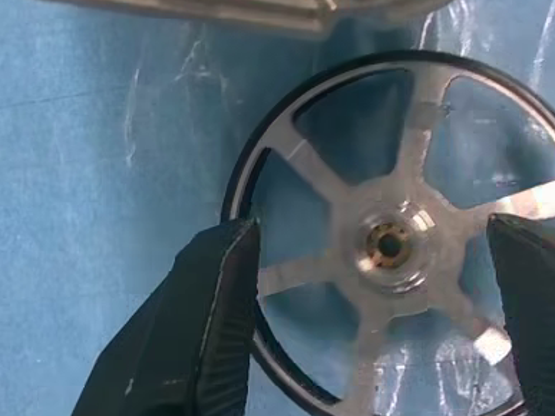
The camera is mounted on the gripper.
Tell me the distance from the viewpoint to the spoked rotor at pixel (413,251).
~13.1 cm

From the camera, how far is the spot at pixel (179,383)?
~6.4 cm

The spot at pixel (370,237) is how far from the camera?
~13.2 cm

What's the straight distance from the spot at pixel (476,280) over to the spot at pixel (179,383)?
~9.6 cm

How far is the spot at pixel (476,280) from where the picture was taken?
~13.8 cm

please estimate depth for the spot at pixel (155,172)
~15.3 cm

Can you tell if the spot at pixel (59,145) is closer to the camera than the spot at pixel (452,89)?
no

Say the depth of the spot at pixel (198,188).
~15.2 cm

